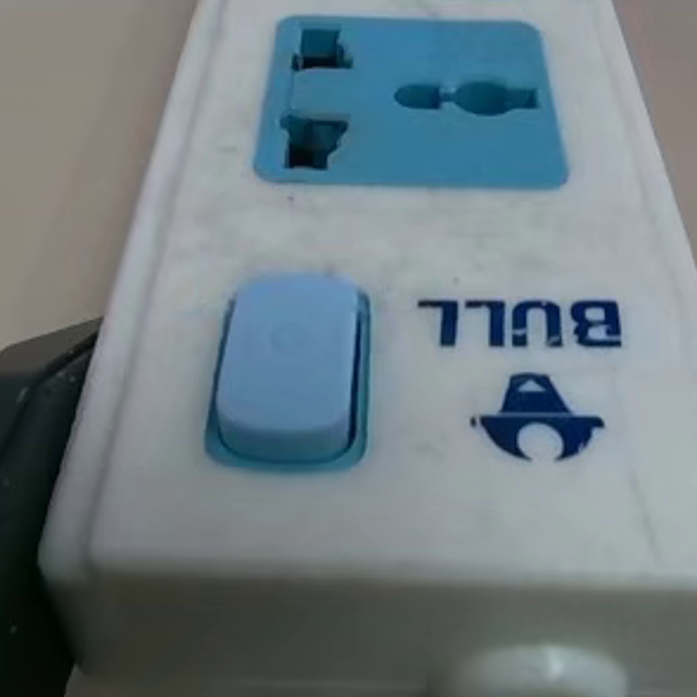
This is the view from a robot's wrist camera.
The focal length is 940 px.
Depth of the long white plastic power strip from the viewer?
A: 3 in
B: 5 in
A: 3 in
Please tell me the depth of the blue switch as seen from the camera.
3 in
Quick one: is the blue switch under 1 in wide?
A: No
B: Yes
B: Yes
